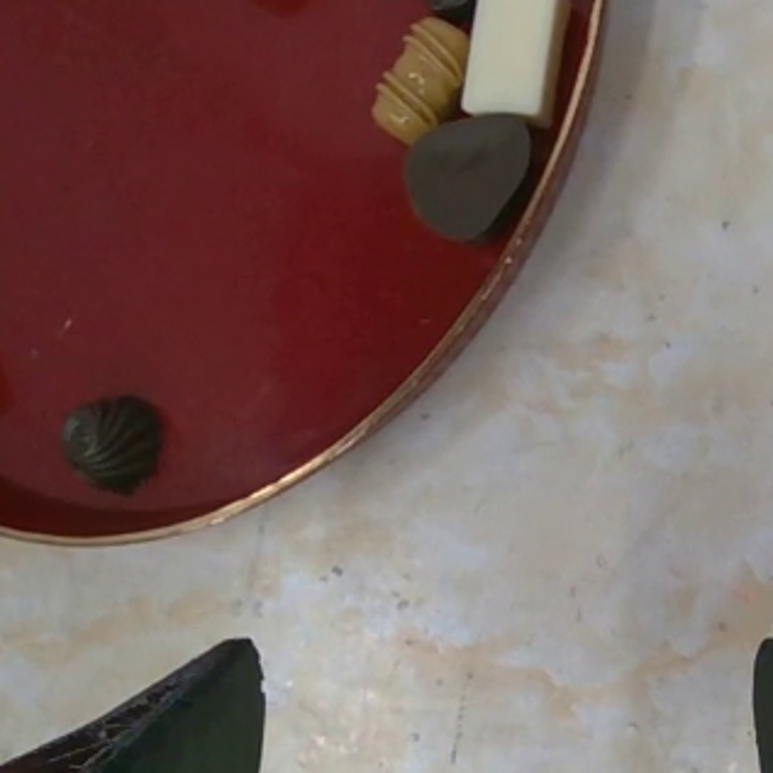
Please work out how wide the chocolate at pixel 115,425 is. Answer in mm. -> Just about 26 millimetres.
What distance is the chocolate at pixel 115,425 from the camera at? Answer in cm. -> Looks like 30.2 centimetres.
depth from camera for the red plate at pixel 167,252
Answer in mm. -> About 314 millimetres.
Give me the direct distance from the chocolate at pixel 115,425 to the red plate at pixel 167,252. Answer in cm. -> Looks like 5.5 centimetres.
